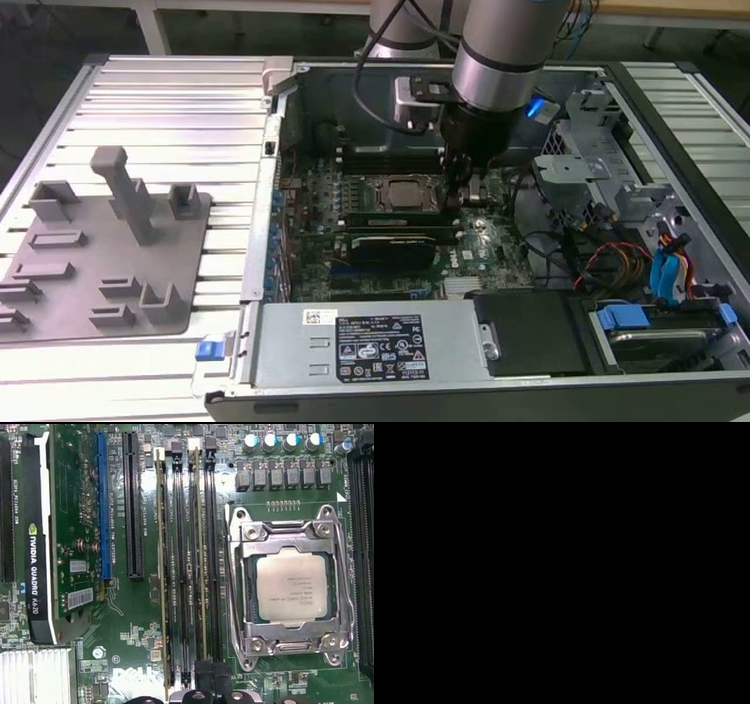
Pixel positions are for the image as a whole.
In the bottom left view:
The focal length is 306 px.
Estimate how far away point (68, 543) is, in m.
0.133
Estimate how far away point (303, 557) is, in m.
0.188
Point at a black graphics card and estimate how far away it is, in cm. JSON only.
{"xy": [36, 523], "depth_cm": 12.3}
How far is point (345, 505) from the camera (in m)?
0.197
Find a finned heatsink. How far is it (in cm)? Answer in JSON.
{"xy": [32, 681], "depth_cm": 17.9}
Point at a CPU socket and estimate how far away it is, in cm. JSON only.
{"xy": [291, 587], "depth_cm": 18.7}
